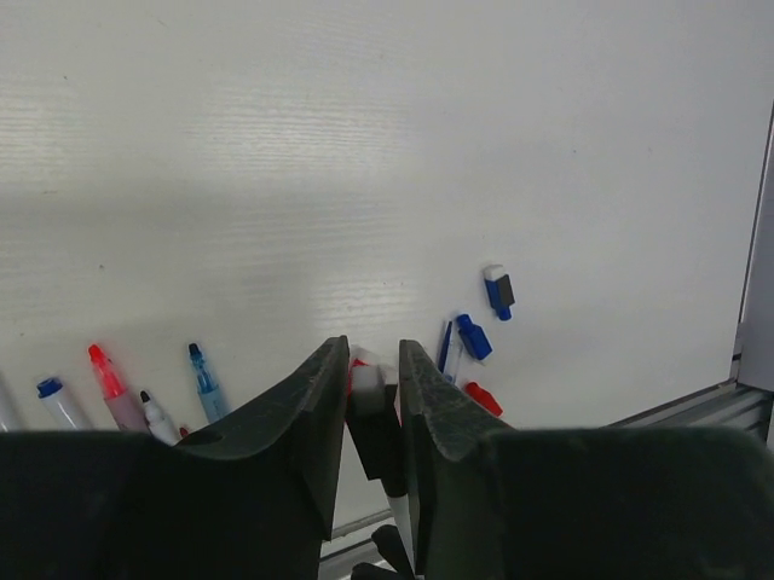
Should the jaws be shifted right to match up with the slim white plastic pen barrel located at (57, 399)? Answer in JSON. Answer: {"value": false}
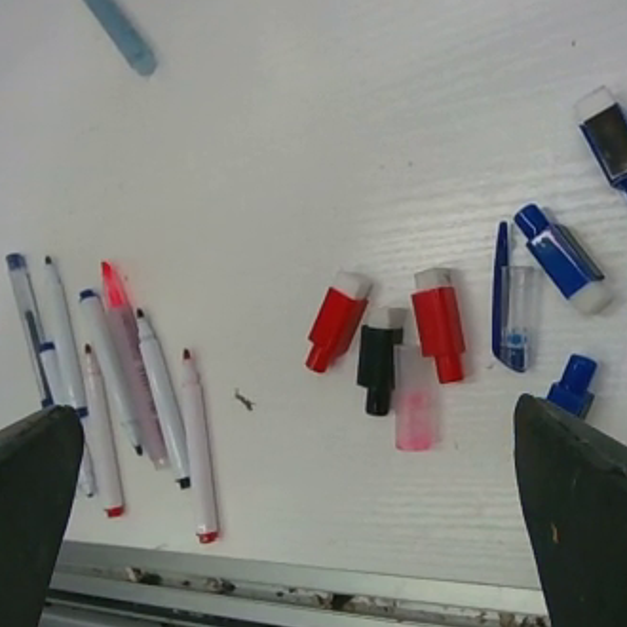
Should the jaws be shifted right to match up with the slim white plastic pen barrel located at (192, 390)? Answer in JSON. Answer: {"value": false}
